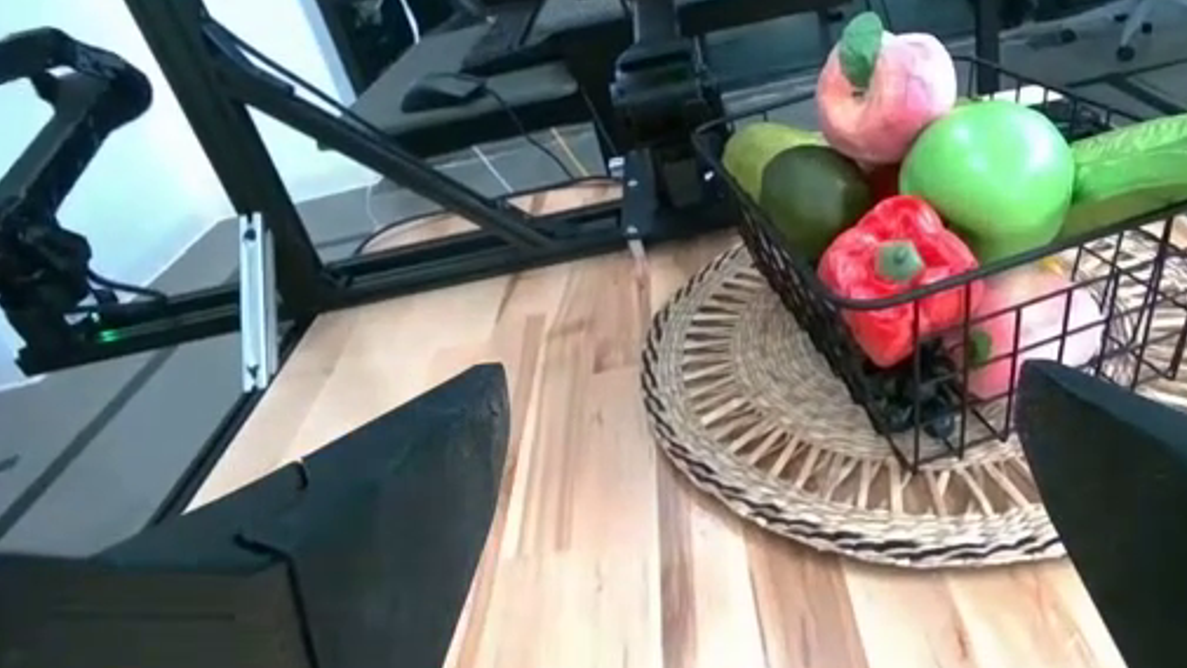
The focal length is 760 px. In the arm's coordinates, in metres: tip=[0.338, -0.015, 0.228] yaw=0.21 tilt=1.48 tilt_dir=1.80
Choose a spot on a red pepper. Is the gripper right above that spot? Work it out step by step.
Red pepper: at (896, 274)
Going straight down, the gripper lands: below the image
Gap right in the image ~ 0.056 m
Gap up in the image ~ 0.210 m
Image right, in the arm's axes = (cos(yaw), sin(yaw)) = (cos(0.21), sin(0.21)) = (0.978, 0.208)
Image up, in the arm's axes = (-sin(yaw), cos(yaw)) = (-0.208, 0.978)
Move = gap right * image right + gap up * image up = 0.056 * (0.978, 0.208) + 0.210 * (-0.208, 0.978) = (0.011, 0.217) m
New position = tip + move = (0.338, -0.015) + (0.011, 0.217) = (0.349, 0.202) m
Length of the move = sqrt(0.011**2 + 0.217**2) = 0.217 m
Lined up (within 0.02 m)? 0.217 >= 0.02, so no
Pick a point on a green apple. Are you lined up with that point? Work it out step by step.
Green apple: at (993, 172)
Going straight down, the gripper lands: below the image
Gap right in the image ~ 0.110 m
Gap up in the image ~ 0.242 m
Image right, in the arm's axes = (cos(yaw), sin(yaw)) = (cos(0.21), sin(0.21)) = (0.978, 0.208)
Image up, in the arm's axes = (-sin(yaw), cos(yaw)) = (-0.208, 0.978)
Move = gap right * image right + gap up * image up = 0.110 * (0.978, 0.208) + 0.242 * (-0.208, 0.978) = (0.057, 0.260) m
New position = tip + move = (0.338, -0.015) + (0.057, 0.260) = (0.395, 0.245) m
Length of the move = sqrt(0.057**2 + 0.260**2) = 0.266 m
Lined up (within 0.02 m)? 0.266 >= 0.02, so no
